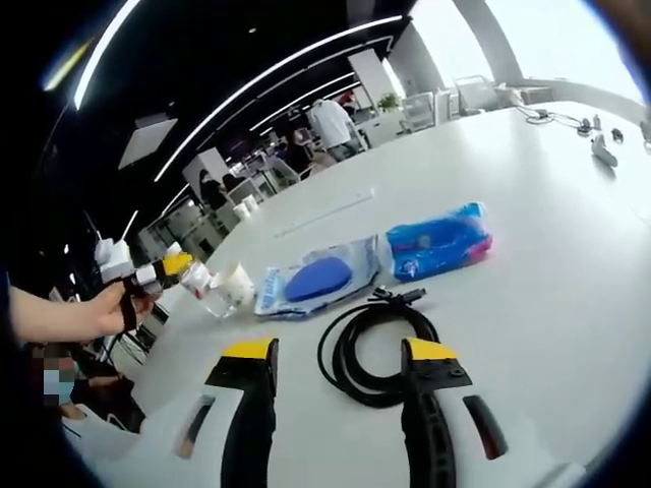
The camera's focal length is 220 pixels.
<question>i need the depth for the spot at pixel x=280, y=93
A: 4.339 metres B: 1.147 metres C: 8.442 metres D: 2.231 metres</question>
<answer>A</answer>
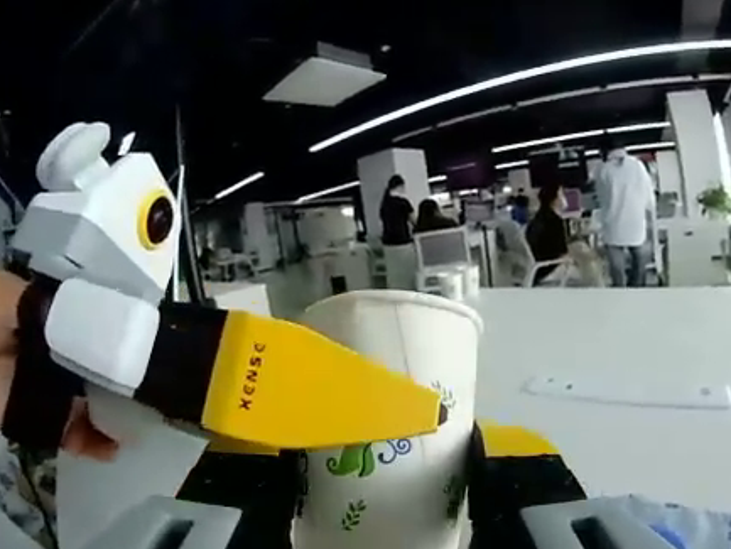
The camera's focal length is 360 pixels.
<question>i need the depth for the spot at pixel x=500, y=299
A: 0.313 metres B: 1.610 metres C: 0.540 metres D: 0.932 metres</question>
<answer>D</answer>
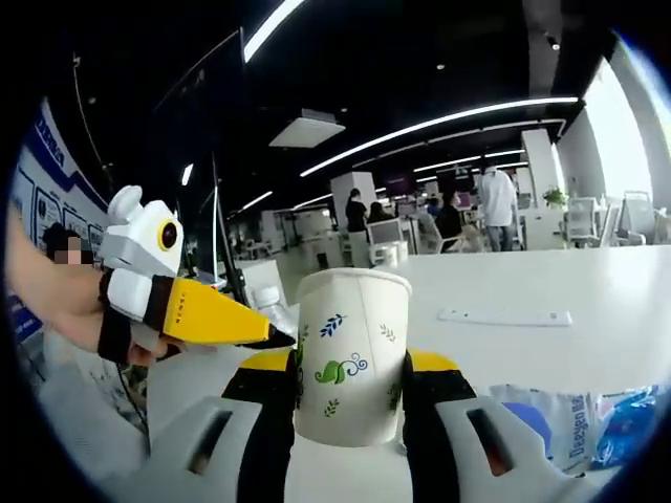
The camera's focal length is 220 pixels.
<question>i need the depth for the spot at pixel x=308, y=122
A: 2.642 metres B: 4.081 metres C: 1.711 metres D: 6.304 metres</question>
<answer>A</answer>
